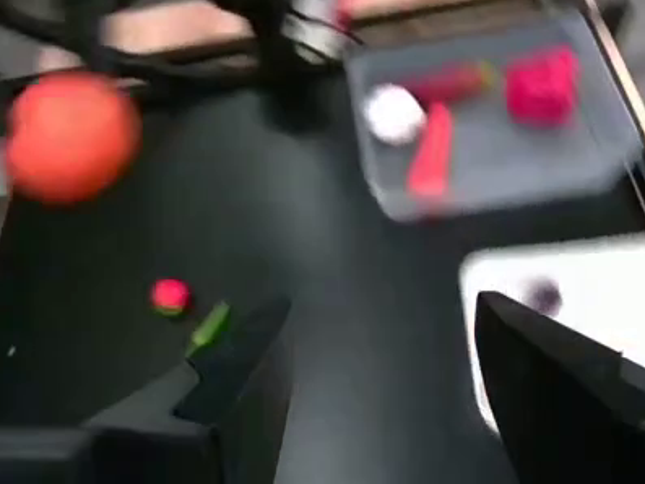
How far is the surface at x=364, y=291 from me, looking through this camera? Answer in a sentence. Along the camera's viewing axis, the surface at x=364, y=291 is 52.9 cm out.
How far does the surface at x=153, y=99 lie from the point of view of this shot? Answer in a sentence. The depth at the surface at x=153, y=99 is 71.3 cm.
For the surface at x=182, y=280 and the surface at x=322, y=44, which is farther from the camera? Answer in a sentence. Between the surface at x=182, y=280 and the surface at x=322, y=44, the object deeper in the scene is the surface at x=322, y=44.
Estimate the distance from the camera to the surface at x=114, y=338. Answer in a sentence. In camera coordinates, the surface at x=114, y=338 has a depth of 56.1 cm.
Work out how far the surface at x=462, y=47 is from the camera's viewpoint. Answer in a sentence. The surface at x=462, y=47 has a depth from the camera of 58.0 cm.
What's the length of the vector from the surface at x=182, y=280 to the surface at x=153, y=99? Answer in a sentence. distance from the surface at x=182, y=280 to the surface at x=153, y=99 is roughly 27.7 cm
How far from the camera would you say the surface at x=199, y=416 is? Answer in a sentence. The depth of the surface at x=199, y=416 is 6.2 cm.
